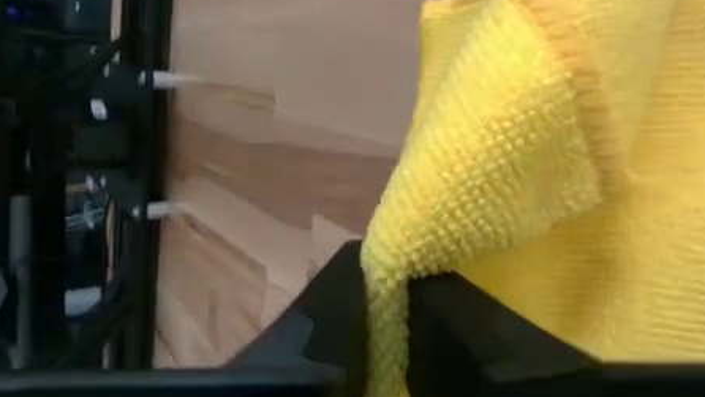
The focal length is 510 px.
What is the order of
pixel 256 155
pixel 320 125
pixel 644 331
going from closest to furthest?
pixel 644 331
pixel 320 125
pixel 256 155

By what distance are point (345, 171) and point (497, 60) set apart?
14.5cm

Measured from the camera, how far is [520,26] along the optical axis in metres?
0.101

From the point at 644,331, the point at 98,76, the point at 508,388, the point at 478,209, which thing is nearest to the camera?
the point at 508,388

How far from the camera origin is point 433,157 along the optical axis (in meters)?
0.094

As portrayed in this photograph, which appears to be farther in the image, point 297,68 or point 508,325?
point 297,68

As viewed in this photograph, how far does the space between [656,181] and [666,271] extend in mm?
21

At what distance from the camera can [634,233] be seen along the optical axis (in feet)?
0.422

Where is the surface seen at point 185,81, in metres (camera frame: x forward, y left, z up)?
(0.384, 0.128, 0.090)

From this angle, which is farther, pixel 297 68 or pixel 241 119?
pixel 241 119

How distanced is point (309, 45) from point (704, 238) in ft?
0.632

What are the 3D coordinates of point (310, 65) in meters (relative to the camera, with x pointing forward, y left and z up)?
(0.257, 0.021, 0.067)

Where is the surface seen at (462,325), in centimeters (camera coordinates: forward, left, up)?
(6.9, -1.4, -1.7)

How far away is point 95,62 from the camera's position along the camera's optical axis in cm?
41.3

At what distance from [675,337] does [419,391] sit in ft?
0.248

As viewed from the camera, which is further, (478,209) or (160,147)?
(160,147)

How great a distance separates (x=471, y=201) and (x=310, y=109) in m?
0.177

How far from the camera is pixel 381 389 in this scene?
0.303 ft

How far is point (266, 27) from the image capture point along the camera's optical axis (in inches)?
11.35

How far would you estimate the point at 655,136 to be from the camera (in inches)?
5.01

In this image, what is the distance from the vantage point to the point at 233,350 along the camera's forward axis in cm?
34.0

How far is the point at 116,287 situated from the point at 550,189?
17.09 inches

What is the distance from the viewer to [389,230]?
3.61 inches
